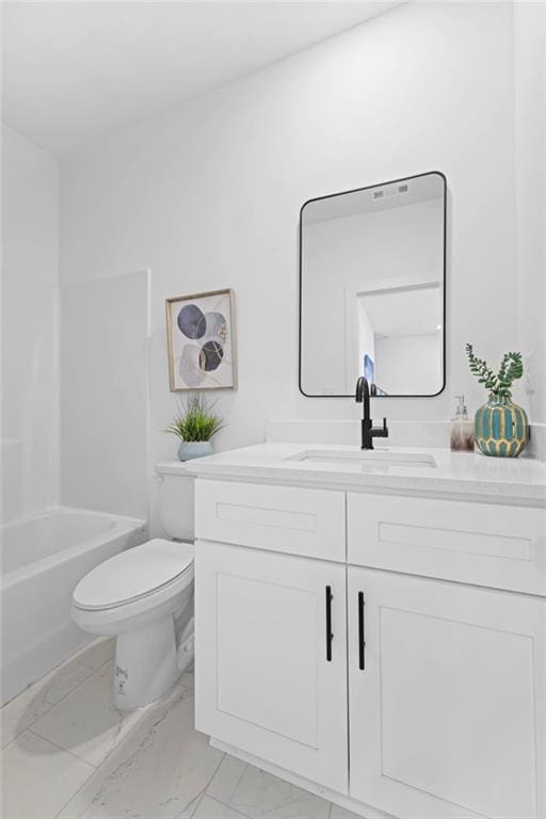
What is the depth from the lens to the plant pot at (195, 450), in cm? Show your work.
Opposite edges: (178, 451), (213, 450)
Actual size across the view ≈ 16.4 cm
Apparent size = √((213 - 178)² + (451 - 450)²) = 35 px
Focal length ≈ 410 px
Distance = focal length · actual size / apparent size = 410 · 16.4 / 35 = 192.1 cm
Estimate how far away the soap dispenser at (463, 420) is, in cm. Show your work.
Opposite edges: (459, 396), (462, 451)
Actual size across the view ≈ 18.3 cm
Apparent size = √((462 - 459)² + (451 - 396)²) = 55 px
Distance = focal length · actual size / apparent size = 410 · 18.3 / 55 = 136.4 cm
